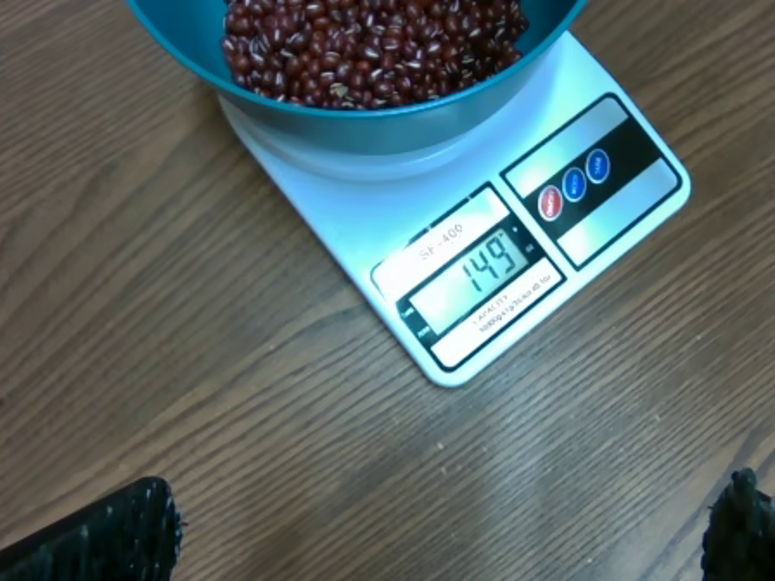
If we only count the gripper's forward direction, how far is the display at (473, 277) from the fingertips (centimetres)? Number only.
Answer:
15.5
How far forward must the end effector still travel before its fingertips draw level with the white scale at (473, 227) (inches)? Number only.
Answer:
6.6
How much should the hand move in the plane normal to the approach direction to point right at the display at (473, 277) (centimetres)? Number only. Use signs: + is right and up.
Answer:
0.8, -2.1
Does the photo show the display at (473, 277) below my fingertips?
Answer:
No.
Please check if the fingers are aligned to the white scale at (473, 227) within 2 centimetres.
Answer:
Yes.
